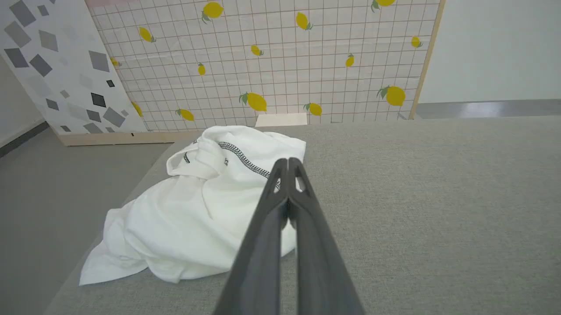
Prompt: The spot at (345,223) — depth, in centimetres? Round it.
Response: 25 centimetres.

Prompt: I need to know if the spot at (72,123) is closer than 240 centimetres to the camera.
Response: Yes.

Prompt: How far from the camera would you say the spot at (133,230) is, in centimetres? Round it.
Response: 21 centimetres.

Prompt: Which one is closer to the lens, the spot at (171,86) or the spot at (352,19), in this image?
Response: The spot at (352,19).

